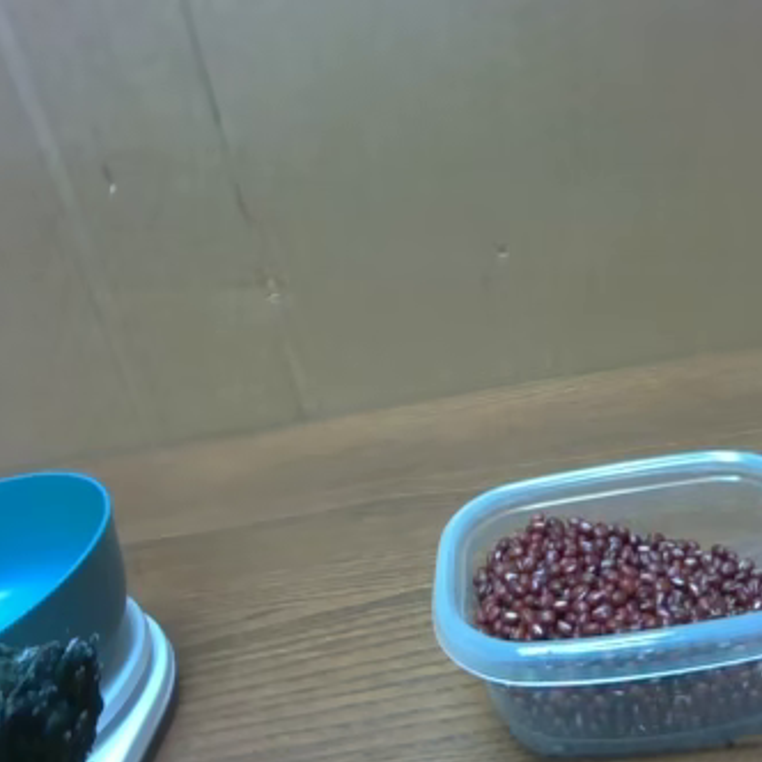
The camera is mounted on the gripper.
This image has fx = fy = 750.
> Taking rightward in the camera view as positive, is the sideways position of the beans at (623, 572) minus that of the gripper positive or negative? Answer in JSON.
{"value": "positive"}
> To keep the beans at (623, 572) in view, which half of the photo should you cover, the left or right? Answer in JSON.
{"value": "left"}
